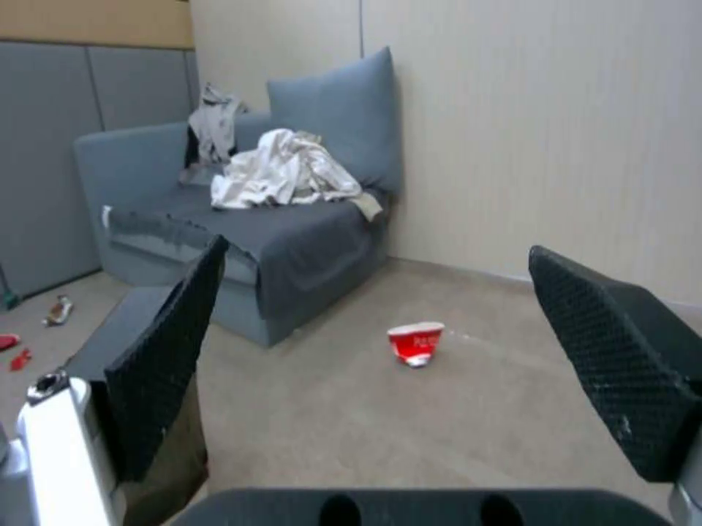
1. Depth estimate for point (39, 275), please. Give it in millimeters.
around 1766 mm
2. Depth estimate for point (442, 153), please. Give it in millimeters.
around 1428 mm
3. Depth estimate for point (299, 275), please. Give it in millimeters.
around 1143 mm
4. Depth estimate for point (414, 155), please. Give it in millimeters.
around 1499 mm
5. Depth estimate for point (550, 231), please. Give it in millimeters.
around 1268 mm
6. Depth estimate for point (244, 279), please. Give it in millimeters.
around 1093 mm
